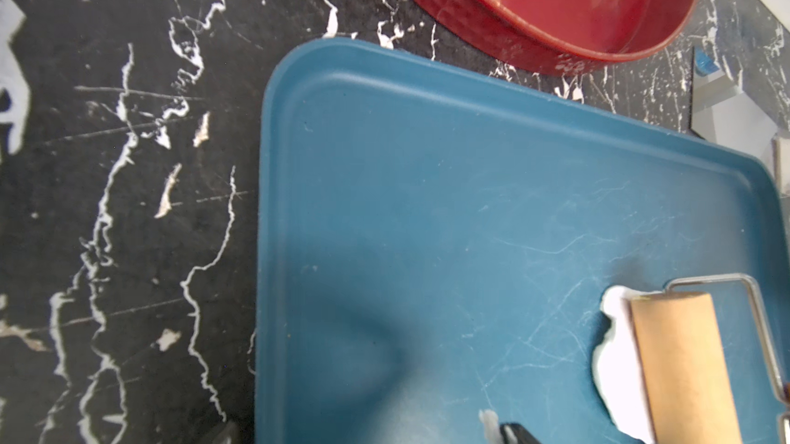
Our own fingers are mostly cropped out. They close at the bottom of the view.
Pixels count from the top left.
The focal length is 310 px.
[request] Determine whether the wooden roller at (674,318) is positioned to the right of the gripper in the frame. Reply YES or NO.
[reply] YES
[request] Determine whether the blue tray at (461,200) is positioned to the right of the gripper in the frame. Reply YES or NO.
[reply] YES
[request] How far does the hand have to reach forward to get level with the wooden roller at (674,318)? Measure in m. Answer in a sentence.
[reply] The forward offset of the wooden roller at (674,318) from the gripper's fingertips along the approach axis is 0.056 metres.
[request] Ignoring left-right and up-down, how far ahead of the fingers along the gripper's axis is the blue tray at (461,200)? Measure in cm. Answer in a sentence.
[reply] Ignoring sideways offset, the blue tray at (461,200) is ahead of the fingertips along the gripper's pointing direction by 7.6 centimetres.
